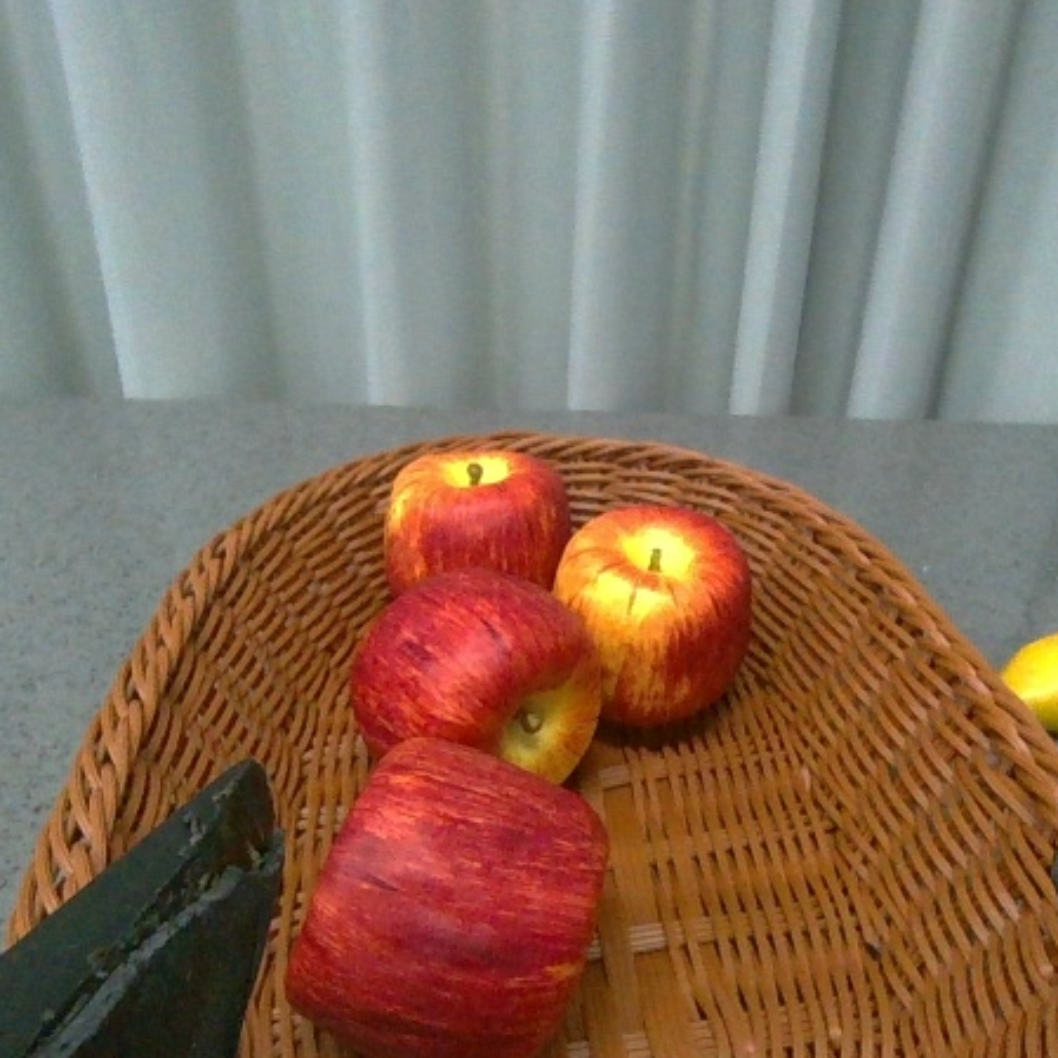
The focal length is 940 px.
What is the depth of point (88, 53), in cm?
52.0
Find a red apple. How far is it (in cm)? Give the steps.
Location: (656, 580)
Endpoints: (625, 507), (702, 708)
Apparent size = sqrt((702 - 625)^2 + (708 - 507)^2) = 215 px
Actual size: about 7.2 cm
Depth = focal length * actual size / apparent size = 940 * 7.2 / 215 = 31.5 cm
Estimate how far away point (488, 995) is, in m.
0.18
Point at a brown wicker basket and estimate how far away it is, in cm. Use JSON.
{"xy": [835, 941], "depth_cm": 25.0}
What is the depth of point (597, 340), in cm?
60.9
